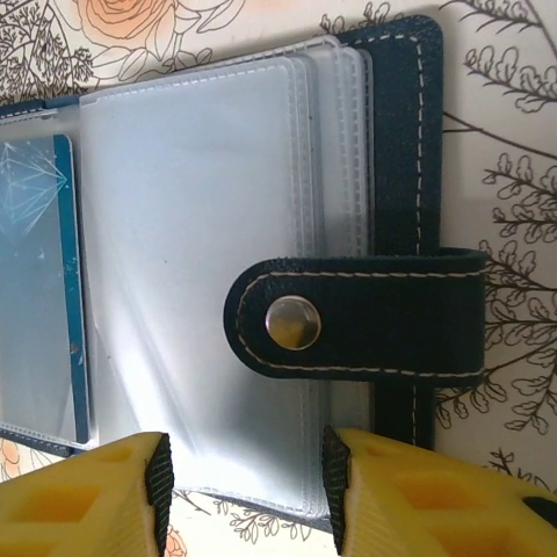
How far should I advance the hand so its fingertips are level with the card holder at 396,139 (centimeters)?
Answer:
1.5
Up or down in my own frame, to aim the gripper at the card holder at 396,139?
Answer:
up
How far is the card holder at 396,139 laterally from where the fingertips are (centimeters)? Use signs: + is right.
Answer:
+2.7
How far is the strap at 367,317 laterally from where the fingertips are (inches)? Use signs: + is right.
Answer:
+0.8
